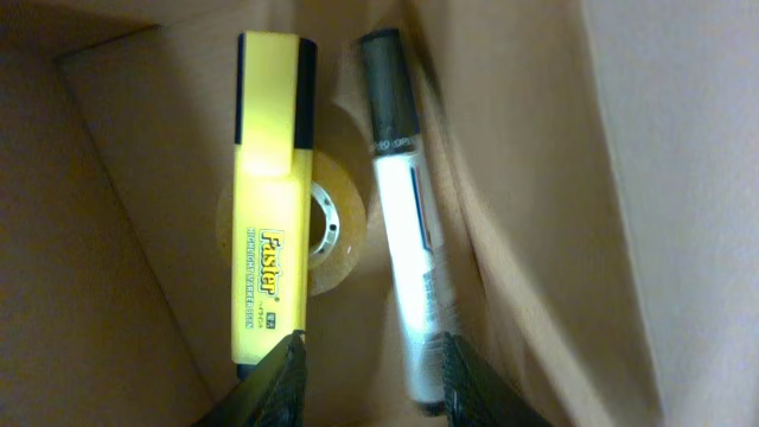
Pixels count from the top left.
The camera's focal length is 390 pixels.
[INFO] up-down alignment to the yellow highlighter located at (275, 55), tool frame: up 7 cm
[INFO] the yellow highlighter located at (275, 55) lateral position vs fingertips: left 3 cm
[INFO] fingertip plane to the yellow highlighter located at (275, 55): 5 cm
